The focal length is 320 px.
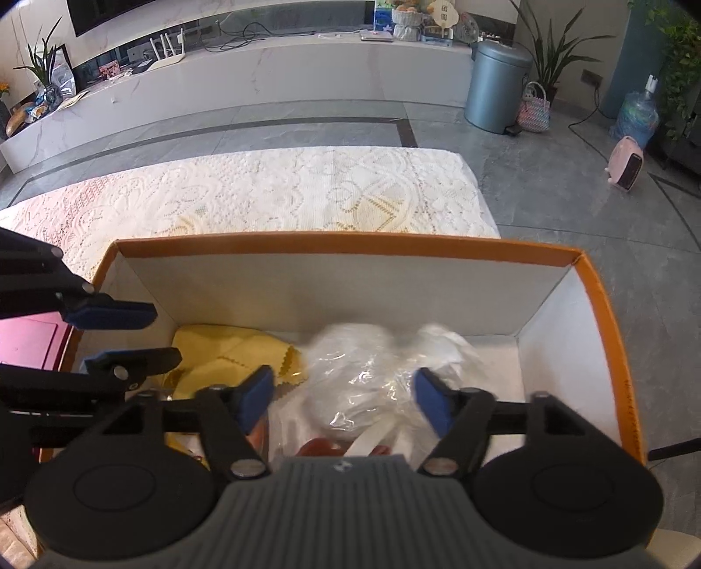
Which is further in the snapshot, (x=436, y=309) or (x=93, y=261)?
(x=93, y=261)

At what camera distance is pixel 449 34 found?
3.716 ft

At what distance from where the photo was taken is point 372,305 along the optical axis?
0.698 ft

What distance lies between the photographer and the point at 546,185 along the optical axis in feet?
3.478

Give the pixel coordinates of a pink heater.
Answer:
(627, 169)

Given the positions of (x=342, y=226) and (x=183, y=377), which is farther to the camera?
(x=342, y=226)

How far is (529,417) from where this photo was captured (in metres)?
0.074

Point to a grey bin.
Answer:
[497, 90]

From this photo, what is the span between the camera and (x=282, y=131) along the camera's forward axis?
1225 mm

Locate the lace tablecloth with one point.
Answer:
[281,193]

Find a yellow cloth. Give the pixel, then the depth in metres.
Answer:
(219,355), 0.226 metres

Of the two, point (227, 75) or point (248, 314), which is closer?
point (248, 314)

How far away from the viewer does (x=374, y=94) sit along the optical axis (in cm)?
133.2

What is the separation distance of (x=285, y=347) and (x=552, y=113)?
2.091 metres

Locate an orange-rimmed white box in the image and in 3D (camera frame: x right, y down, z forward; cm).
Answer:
(351, 243), at (0.3, -2.7, 16.8)

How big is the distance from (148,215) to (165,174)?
0.285ft

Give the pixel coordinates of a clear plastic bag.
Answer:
(377, 377)

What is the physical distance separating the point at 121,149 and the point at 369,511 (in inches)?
72.74

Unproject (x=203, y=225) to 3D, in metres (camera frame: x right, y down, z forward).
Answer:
(-0.154, -0.077, 0.330)

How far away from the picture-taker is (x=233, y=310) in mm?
220

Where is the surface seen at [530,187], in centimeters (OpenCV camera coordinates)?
(69.3, -40.7, 104.7)

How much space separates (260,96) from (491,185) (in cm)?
110.9

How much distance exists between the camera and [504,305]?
21.5cm
